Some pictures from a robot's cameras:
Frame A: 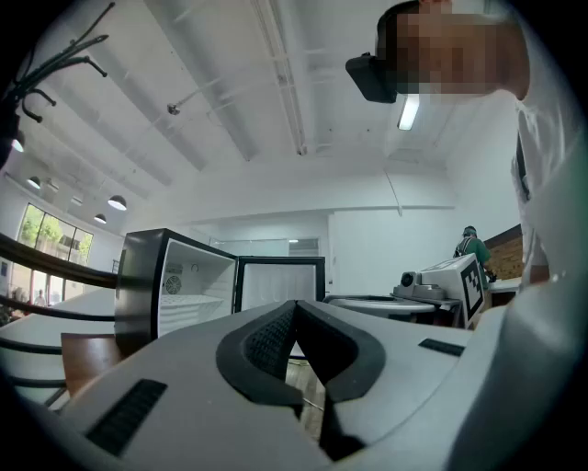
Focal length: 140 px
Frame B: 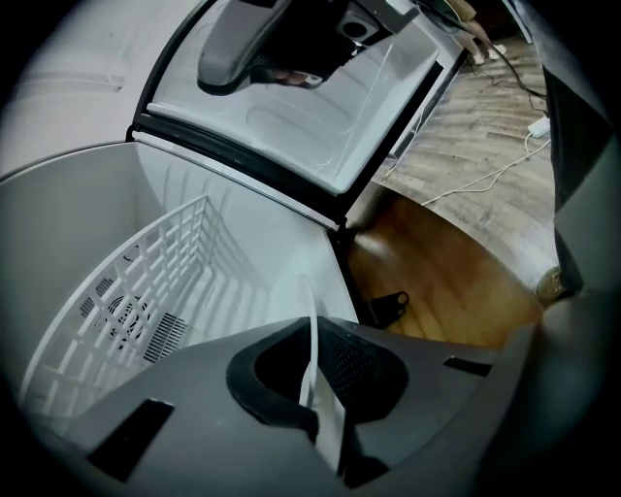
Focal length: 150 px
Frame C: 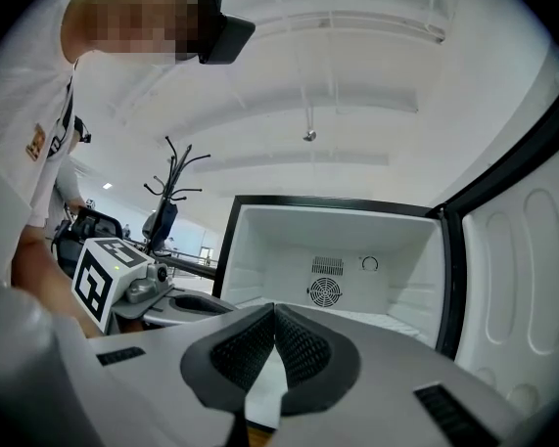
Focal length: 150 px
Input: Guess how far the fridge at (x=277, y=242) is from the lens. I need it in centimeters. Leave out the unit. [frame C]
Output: 46
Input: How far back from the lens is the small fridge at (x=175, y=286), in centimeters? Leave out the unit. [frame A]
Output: 57
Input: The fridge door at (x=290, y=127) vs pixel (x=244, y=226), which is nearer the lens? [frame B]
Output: fridge door at (x=290, y=127)
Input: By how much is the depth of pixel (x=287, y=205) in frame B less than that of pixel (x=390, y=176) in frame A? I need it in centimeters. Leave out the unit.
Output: 209
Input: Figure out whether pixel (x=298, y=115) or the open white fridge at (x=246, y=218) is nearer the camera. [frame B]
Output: pixel (x=298, y=115)
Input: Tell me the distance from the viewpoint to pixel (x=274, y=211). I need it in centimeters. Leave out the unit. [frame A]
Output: 258
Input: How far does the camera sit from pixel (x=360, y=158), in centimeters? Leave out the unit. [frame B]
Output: 18
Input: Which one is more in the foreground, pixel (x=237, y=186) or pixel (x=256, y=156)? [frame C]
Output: pixel (x=256, y=156)
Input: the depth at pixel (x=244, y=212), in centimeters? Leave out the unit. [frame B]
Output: 25
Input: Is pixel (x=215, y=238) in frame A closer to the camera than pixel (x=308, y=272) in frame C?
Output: no
